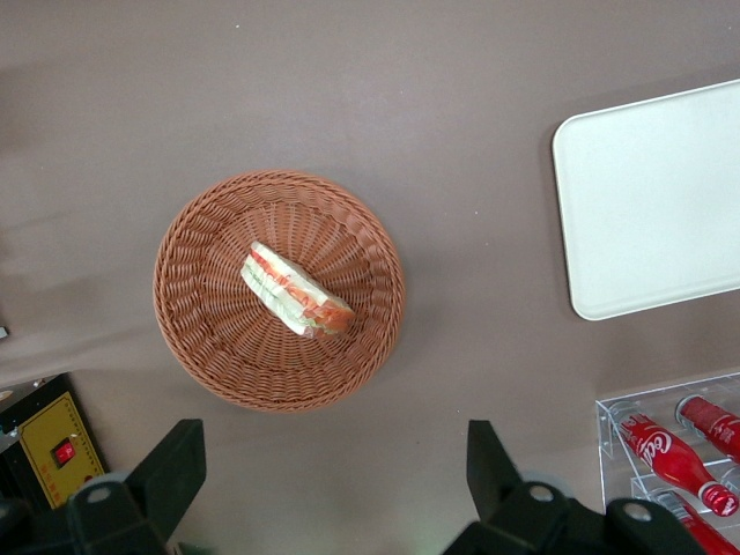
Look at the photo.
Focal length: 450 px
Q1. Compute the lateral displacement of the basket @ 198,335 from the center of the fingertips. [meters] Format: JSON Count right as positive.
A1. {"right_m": -0.204}

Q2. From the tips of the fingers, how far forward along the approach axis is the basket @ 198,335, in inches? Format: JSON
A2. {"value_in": 15.3}

